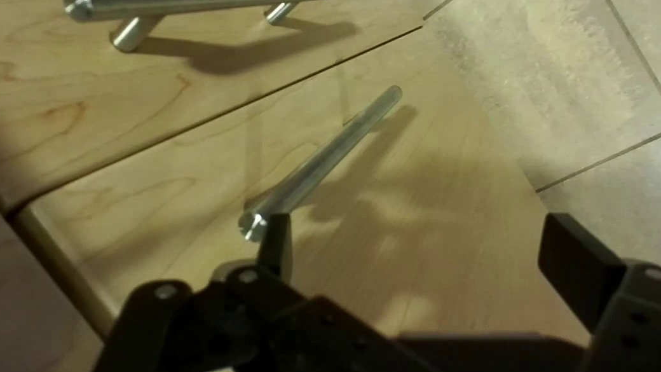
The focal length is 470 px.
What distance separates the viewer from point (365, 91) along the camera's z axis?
1.214 ft

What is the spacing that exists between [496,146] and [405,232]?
0.370 meters

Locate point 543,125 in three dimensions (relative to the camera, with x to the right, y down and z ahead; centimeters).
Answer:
(34.6, -9.8, 75.7)

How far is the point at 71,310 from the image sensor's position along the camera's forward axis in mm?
130

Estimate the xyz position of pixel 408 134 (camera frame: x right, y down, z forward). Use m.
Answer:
(0.067, -0.044, 0.398)

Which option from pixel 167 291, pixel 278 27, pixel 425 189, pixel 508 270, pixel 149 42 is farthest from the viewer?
pixel 508 270

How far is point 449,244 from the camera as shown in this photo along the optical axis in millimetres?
357

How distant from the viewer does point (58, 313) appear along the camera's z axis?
12.8cm

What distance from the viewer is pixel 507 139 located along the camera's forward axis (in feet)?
2.577

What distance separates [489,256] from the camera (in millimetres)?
409

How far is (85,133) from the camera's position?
160 millimetres

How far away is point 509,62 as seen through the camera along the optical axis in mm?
740

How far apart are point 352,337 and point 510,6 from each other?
74.4 centimetres

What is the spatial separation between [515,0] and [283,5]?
1.776 ft

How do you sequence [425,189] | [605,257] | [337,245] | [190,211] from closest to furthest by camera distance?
1. [605,257]
2. [190,211]
3. [337,245]
4. [425,189]

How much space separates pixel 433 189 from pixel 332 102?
0.406ft

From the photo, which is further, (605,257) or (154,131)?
(154,131)

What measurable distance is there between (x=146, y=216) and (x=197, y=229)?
0.021 metres

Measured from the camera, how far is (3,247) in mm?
125

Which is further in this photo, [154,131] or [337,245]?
[337,245]

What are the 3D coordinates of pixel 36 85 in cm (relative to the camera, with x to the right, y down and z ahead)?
(-9.7, -3.3, 15.4)

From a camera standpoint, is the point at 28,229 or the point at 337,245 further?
the point at 337,245

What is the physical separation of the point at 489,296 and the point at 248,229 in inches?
10.67
